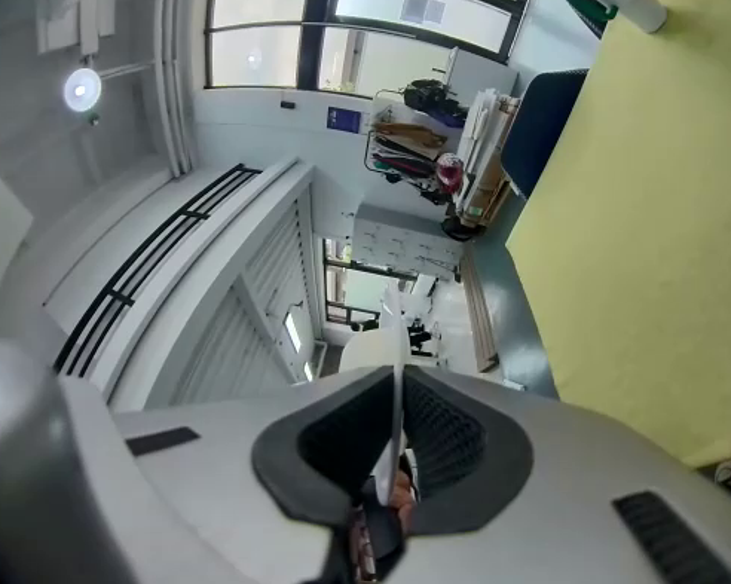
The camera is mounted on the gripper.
estimated 3D distance, the surface at x=373, y=253 to the surface at x=471, y=170 - 218 cm
the surface at x=596, y=390 depth value - 24 cm
the surface at x=333, y=205 depth from viewpoint - 359 cm
